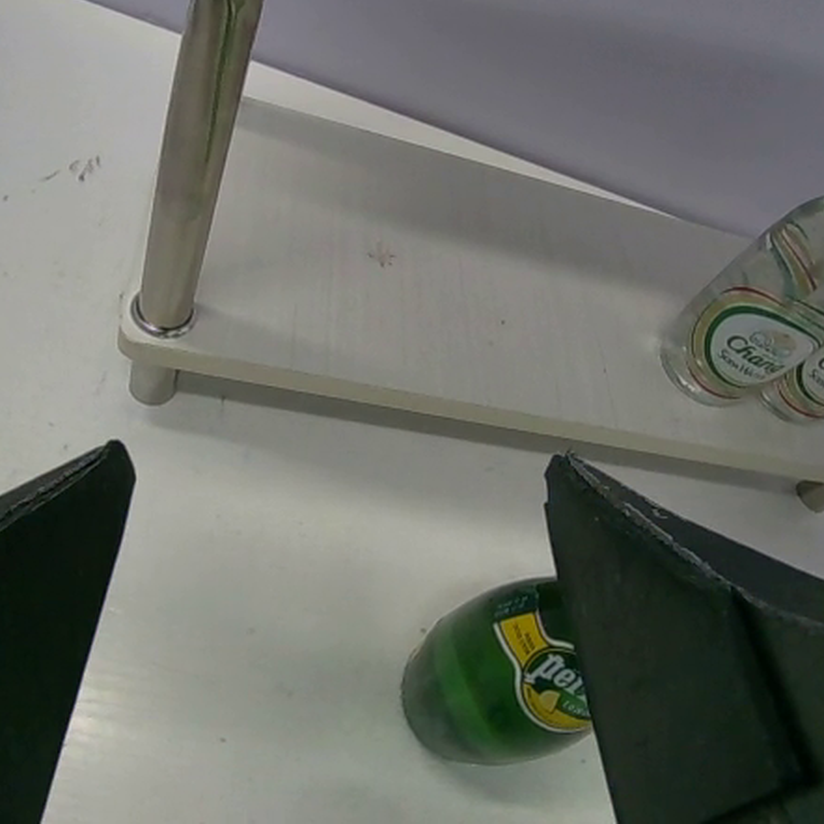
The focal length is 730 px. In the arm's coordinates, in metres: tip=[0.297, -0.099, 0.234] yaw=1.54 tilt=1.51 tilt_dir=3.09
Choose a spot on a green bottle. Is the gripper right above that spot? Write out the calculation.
Green bottle: pixel (493, 694)
Where the gripper would land: (177, 699)
Offset right in the picture ≈ 0.106 m
Offset up in the picture ≈ -0.007 m
Picture right, in the arm's axes = (cos(yaw), sin(yaw)) = (cos(1.54), sin(1.54)) = (0.031, 1.000)
Picture up, in the arm's axes = (-sin(yaw), cos(yaw)) = (-1.000, 0.031)
Move = offset right × picture right + offset up × picture up = 0.106 × (0.031, 1.000) + (-0.007) × (-1.000, 0.031) = (0.010, 0.106) m
New position = tip + move = (0.297, -0.099) + (0.010, 0.106) = (0.307, 0.007) m
Distance to move = √(0.010² + 0.106²) = 0.106 m
Lined up (within 0.02 m)? 0.106 ≥ 0.02, so no
